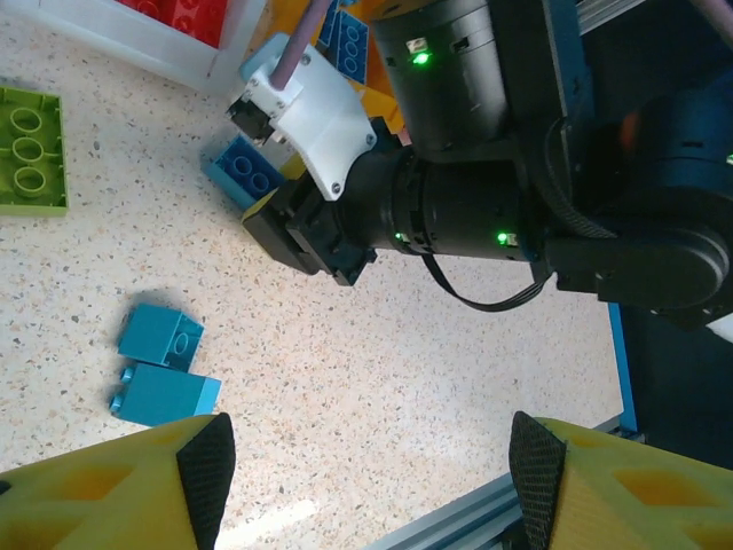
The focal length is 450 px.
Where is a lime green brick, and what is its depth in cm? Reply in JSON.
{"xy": [29, 150], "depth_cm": 23.4}
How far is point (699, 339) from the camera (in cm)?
67.0
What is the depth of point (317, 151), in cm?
23.2
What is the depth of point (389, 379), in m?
0.392
